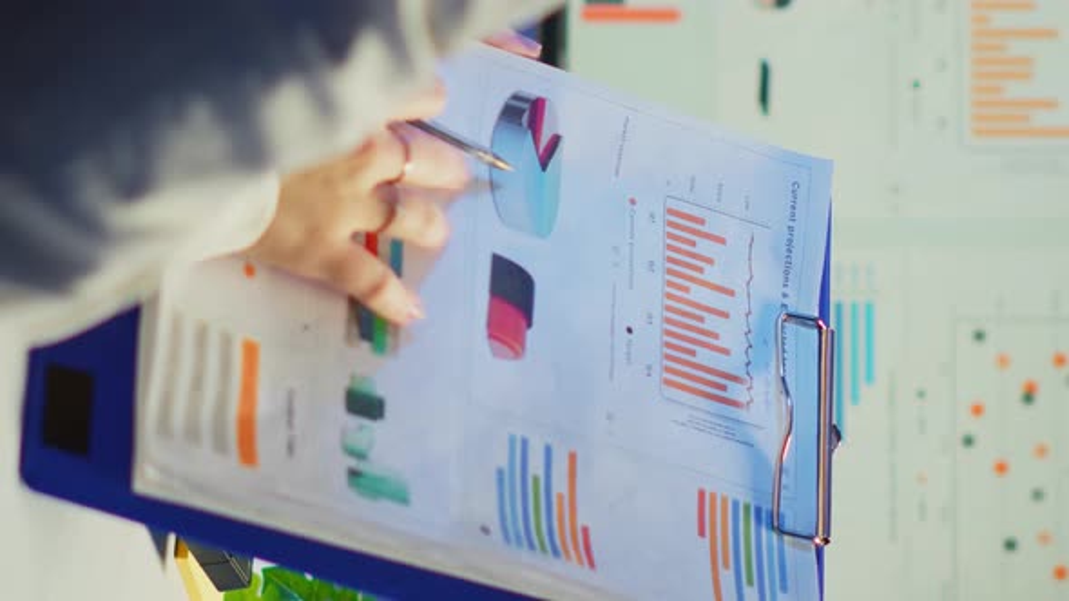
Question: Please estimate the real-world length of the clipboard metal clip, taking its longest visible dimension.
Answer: 0.100 meters

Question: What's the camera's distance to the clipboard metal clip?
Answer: 0.836 meters

